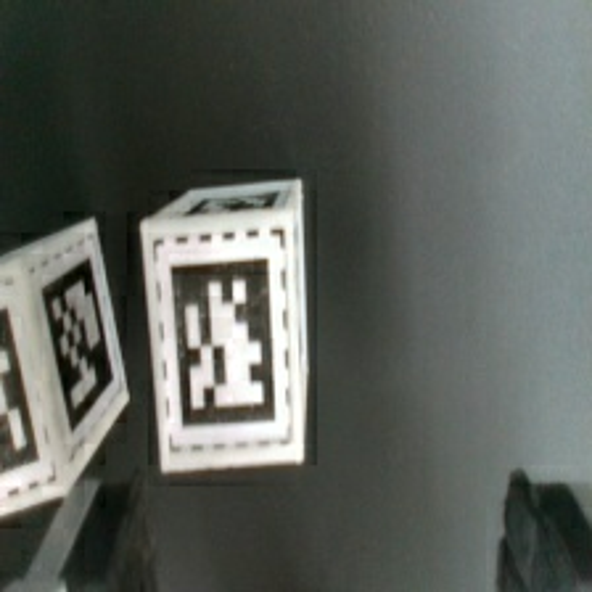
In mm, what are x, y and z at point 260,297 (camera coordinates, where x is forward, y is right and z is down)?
(83, -8, 1)

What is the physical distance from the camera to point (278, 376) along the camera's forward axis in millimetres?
85

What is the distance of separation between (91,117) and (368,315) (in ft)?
0.263

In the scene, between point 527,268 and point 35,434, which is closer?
point 35,434

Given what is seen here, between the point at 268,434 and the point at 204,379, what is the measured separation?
1.5 centimetres

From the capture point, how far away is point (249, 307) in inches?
3.27

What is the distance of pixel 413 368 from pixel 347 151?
38 mm

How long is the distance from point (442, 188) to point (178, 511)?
9.1 cm

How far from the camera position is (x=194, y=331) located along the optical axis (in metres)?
0.084

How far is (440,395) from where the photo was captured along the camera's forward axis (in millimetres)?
117

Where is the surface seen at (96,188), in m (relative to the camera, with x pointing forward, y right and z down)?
(0.113, -0.055, -0.016)

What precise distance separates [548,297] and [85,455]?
0.119 meters

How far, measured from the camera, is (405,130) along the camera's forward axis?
0.108 metres

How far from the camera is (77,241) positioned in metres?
0.107

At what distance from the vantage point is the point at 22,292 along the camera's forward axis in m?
0.086

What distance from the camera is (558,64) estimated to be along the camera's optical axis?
0.344ft

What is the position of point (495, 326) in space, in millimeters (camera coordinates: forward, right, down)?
(114, 53, 5)

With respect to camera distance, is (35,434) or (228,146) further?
(228,146)

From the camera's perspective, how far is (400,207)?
0.364 ft

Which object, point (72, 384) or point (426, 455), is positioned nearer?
point (72, 384)

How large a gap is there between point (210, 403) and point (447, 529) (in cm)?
7.5
